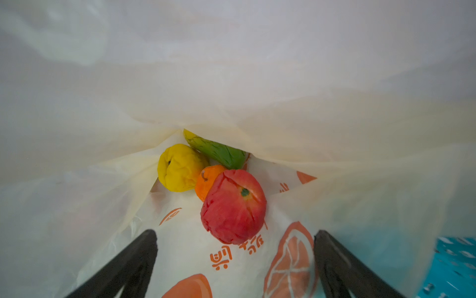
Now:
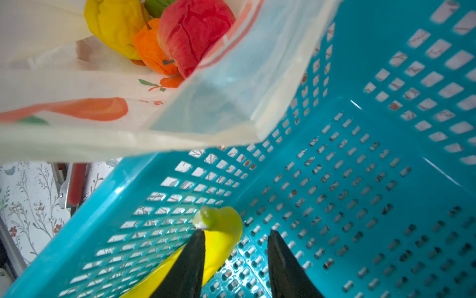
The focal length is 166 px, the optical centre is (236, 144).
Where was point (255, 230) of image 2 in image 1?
out of view
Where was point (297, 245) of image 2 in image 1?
out of view
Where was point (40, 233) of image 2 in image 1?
out of view
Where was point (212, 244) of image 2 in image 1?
out of view
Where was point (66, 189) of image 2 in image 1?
out of view
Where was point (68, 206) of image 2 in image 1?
out of view
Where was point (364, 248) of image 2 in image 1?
out of view
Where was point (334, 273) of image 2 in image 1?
out of view
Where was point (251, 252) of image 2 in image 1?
out of view
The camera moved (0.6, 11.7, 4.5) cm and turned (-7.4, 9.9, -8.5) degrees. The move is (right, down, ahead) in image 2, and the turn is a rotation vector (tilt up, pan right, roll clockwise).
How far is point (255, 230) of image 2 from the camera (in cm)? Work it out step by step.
Match in image 1: out of view, so can't triangulate
Estimated depth ≈ 15.4 cm
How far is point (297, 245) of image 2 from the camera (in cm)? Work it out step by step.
Match in image 1: out of view, so can't triangulate
Estimated depth ≈ 14.3 cm
